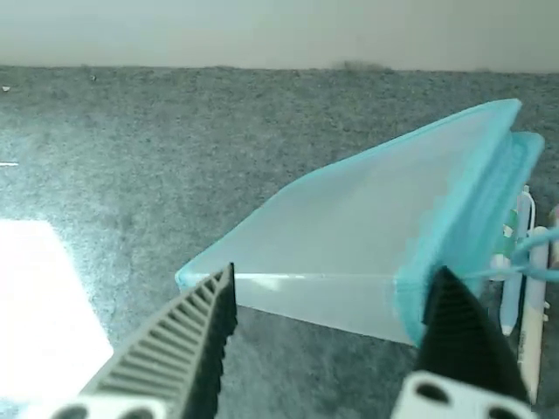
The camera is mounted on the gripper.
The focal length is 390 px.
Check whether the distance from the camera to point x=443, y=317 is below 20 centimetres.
Yes.
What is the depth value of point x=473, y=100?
Approximately 38.0 centimetres.
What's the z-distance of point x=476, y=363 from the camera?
Approximately 8.1 centimetres.
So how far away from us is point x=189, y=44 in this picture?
Approximately 45.2 centimetres.
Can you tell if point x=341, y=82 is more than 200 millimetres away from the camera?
Yes.
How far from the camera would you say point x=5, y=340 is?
Approximately 27.1 centimetres.
